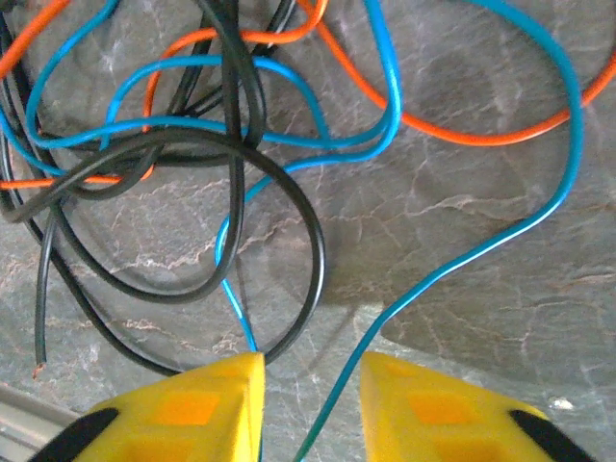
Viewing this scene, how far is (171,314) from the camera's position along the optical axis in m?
0.13

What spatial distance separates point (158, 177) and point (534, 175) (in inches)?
3.80

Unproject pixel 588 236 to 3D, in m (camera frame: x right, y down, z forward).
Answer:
(0.055, 0.002, 0.074)

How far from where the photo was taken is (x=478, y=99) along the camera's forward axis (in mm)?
73

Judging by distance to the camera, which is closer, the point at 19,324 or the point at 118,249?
the point at 118,249

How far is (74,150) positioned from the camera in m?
0.12

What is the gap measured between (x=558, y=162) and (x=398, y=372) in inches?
2.06

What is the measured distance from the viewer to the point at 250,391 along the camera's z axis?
7.6 cm

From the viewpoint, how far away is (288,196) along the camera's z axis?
91 millimetres

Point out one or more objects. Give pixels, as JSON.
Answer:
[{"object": "blue cable", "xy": [452, 265]}]

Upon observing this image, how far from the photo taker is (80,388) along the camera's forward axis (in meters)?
0.18

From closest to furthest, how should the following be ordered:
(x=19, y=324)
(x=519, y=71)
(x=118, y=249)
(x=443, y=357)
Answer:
(x=519, y=71) < (x=443, y=357) < (x=118, y=249) < (x=19, y=324)

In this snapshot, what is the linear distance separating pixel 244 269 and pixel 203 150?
0.04 m

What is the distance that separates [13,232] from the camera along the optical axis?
5.88 inches

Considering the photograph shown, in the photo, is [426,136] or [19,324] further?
[19,324]

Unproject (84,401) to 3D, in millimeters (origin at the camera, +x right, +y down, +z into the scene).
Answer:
(-110, 84, 180)

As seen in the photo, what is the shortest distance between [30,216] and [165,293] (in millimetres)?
49

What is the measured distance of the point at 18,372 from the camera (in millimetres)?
194
